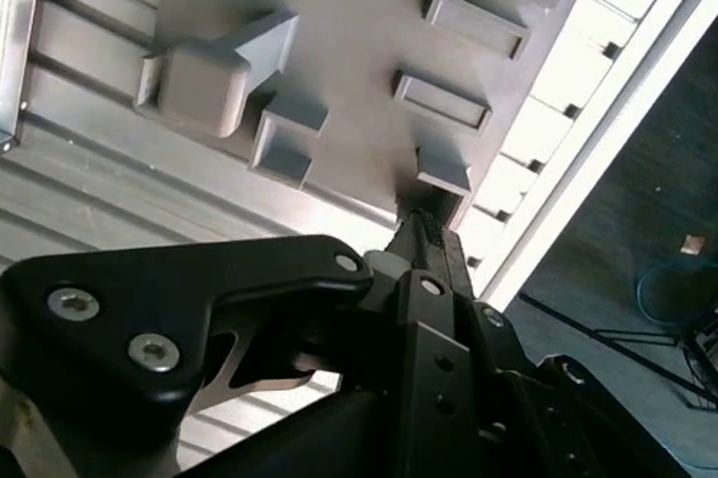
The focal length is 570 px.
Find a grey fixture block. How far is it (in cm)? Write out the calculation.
Pixel: (452, 15)
Edges: (430, 5), (524, 45)
Size in the image = sqrt((524 - 430)^2 + (45 - 5)^2) = 102 px
True size: about 5.6 cm
Depth = focal length * true size / size in the image = 570 * 5.6 / 102 = 31.3 cm
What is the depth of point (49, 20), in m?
0.331
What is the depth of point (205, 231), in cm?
39.9
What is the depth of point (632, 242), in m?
1.319
